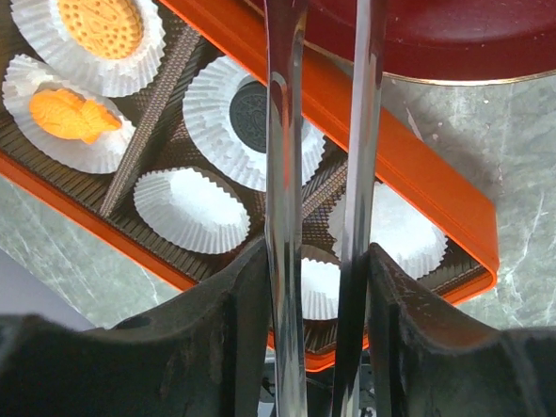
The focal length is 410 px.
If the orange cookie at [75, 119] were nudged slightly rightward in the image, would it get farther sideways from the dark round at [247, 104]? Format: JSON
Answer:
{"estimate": "no"}
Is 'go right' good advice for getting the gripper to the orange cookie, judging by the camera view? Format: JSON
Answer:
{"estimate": "no"}
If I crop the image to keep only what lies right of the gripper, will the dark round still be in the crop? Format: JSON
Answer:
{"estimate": "no"}
